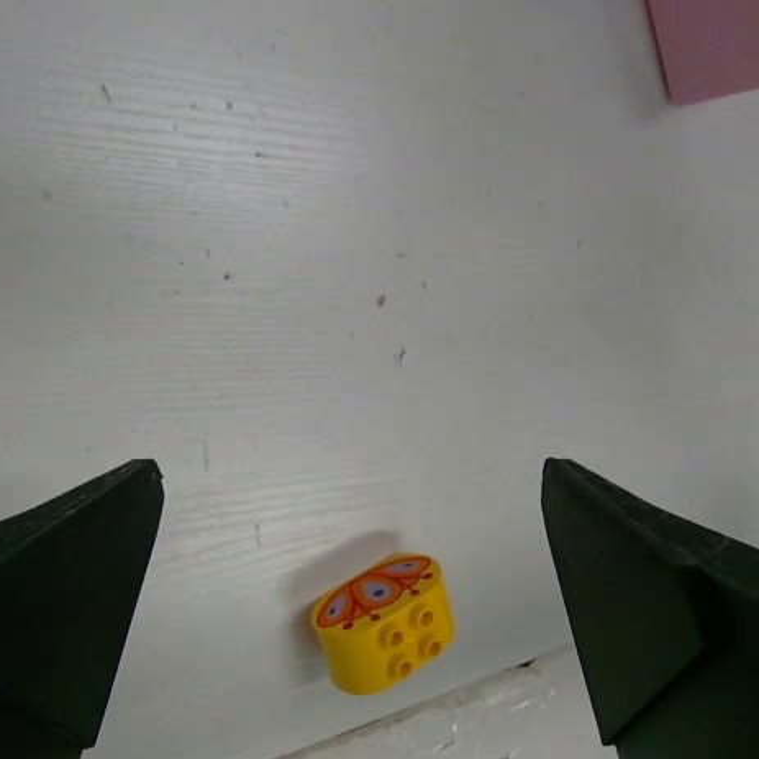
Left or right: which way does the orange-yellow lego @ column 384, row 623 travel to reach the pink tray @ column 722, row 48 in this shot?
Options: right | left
right
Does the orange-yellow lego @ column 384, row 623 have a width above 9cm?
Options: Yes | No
No
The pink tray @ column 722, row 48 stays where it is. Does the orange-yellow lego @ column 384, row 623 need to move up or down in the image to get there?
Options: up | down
up
